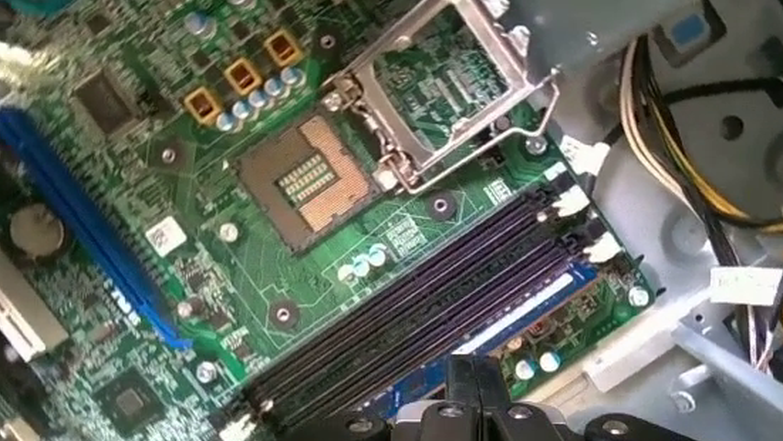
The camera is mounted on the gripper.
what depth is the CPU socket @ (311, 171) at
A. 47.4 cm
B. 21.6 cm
B
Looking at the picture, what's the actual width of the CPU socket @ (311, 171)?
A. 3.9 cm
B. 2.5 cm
A
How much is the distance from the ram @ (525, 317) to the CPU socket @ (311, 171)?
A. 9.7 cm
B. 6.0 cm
A
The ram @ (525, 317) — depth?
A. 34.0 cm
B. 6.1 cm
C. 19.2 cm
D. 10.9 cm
C
